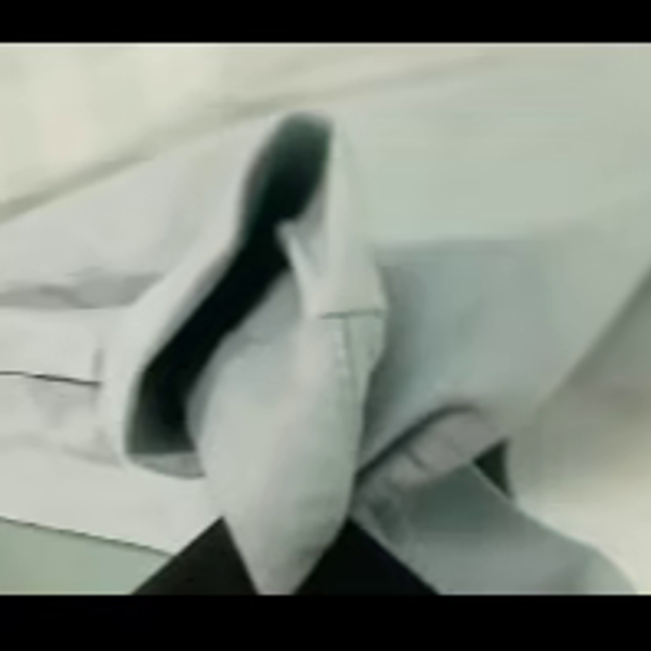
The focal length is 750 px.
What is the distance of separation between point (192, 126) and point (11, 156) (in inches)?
5.02

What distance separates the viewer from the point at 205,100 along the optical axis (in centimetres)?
27.5

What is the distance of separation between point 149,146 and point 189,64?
3.9 cm

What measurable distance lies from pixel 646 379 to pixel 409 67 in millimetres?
110

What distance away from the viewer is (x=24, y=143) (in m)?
0.35

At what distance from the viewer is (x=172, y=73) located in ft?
0.92

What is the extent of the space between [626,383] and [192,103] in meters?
0.18

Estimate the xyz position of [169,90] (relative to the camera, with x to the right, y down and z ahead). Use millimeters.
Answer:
(-59, -88, 284)

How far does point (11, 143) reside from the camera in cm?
35.5

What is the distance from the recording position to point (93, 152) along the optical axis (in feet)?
1.05

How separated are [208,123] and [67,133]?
0.09 meters

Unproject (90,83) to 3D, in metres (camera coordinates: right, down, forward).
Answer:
(-0.097, -0.100, 0.311)

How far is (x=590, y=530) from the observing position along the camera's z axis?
22.8 cm

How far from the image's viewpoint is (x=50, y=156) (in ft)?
1.11

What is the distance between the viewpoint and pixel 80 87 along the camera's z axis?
315 millimetres

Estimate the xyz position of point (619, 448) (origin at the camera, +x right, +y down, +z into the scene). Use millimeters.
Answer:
(83, 35, 217)

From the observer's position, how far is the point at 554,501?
0.764 feet
